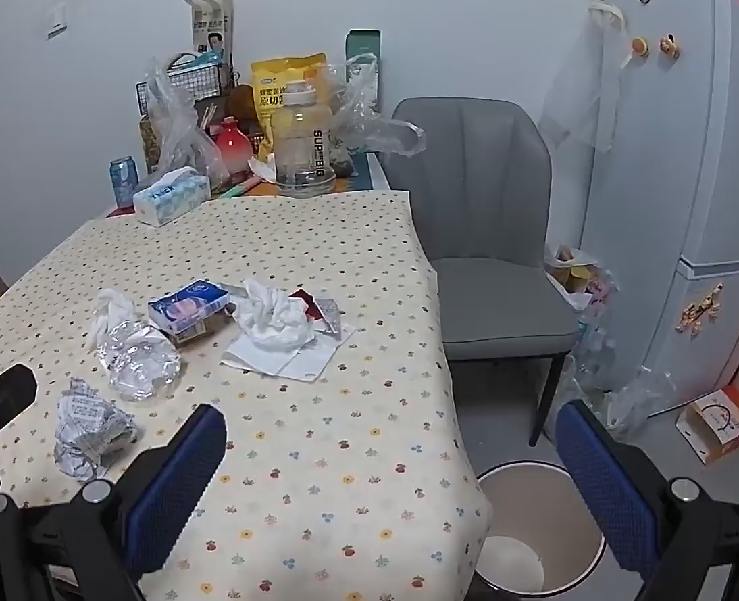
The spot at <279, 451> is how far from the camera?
0.292 meters
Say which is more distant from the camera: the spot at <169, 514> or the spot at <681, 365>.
the spot at <681, 365>
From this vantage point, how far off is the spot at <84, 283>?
0.529 meters
